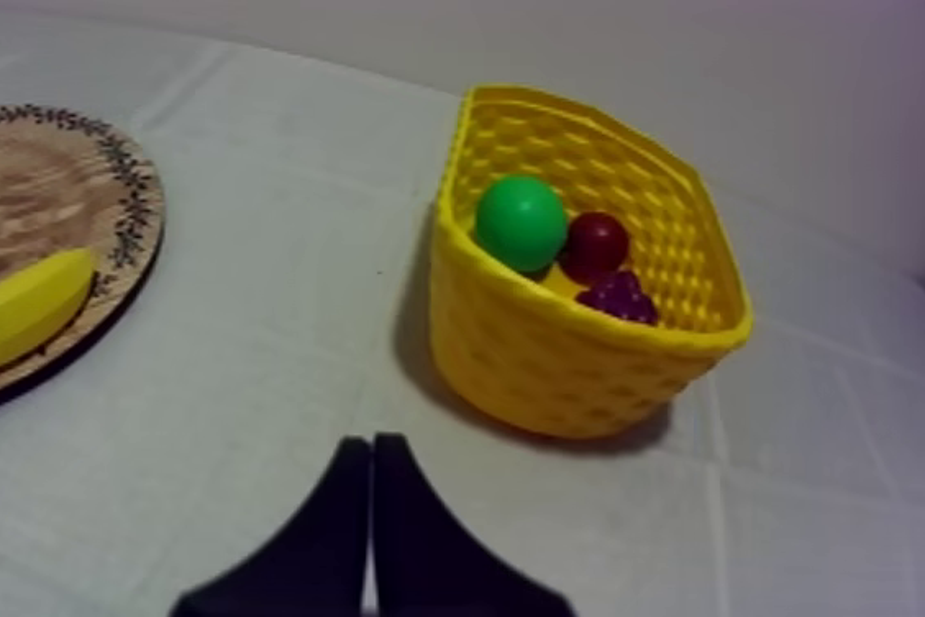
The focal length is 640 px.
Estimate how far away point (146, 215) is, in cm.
37.2
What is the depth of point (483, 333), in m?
0.293
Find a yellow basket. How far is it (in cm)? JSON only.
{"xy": [565, 370], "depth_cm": 28.5}
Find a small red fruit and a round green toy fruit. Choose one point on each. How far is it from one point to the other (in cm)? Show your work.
Small red fruit: at (594, 251), depth ≈ 42.1 cm
Round green toy fruit: at (522, 215), depth ≈ 39.4 cm
Gap across the image ≈ 5.9 cm
Depth gap = 42.1 - 39.4 = 2.7 cm
Distance = √(gap across the image² + depth gap²) = √(5.9² + 2.7²) = 6.5 cm
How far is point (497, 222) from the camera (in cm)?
39.8
